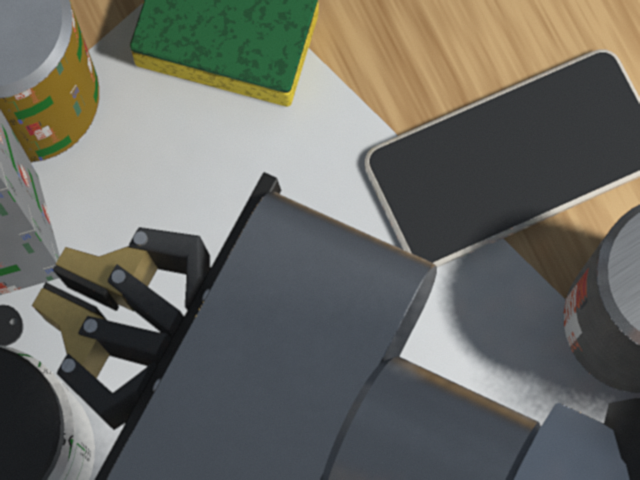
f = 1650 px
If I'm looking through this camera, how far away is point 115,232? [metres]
0.846 meters.
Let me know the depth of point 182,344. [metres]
0.542 meters.
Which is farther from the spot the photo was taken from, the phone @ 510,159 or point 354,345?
The phone @ 510,159.
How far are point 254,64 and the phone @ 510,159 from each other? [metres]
0.140 meters.
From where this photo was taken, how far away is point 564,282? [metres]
0.841 meters.
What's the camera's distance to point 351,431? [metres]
0.512 meters.
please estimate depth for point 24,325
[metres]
0.834 meters.
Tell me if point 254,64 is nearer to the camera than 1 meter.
Yes.
